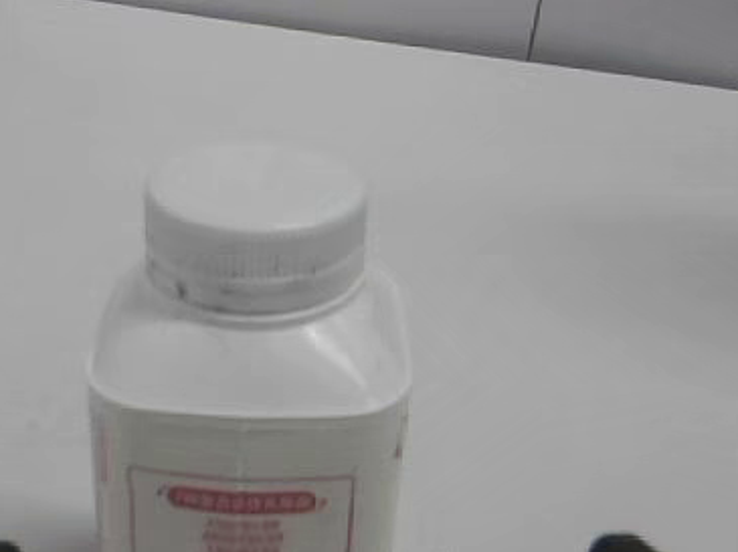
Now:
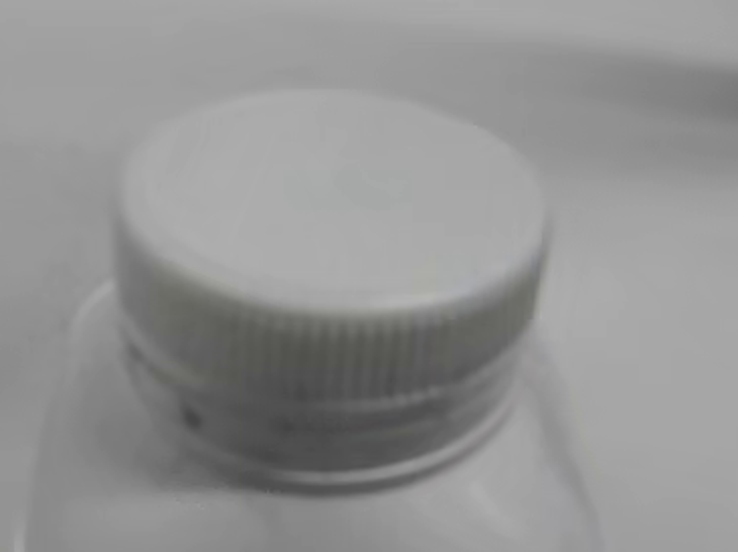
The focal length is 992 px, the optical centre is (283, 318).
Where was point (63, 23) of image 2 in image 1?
[61, 188]
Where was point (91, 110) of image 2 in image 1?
[57, 277]
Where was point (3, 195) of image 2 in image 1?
out of view
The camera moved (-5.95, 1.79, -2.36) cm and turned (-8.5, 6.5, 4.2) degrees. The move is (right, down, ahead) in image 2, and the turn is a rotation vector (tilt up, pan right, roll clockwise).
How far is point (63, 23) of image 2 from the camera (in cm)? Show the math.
Match in image 1: (61, 188)
Lens distortion: small
With the camera's turn undone = (61, 188) rotated by (8.5, -6.5, -4.2) degrees = (-85, 49)
Shift in x = -85 − 63 = -148 px
Pixels from centre = -85 − 283 = -368 px
Depth = (focal length × move right − pixels from centre × move ahead) / shift = (992 × (-5.95) − (-368) × (-2.36)) / (-148) = (-5902.4 − 868.48) / (-148) = -6770.88 / (-148) = 45.7 cm
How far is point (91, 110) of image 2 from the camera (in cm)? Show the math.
Match in image 1: (57, 277)
Lens distortion: small
With the camera's turn undone = (57, 277) rotated by (8.5, -6.5, -4.2) degrees = (-78, 146)
Shift in x = -78 − 91 = -169 px
Pixels from centre = -78 − 283 = -361 px
Depth = (focal length × move right − pixels from centre × move ahead) / shift = (992 × (-5.95) − (-361) × (-2.36)) / (-169) = (-5902.4 − 851.96) / (-169) = -6754.36 / (-169) = 40.0 cm
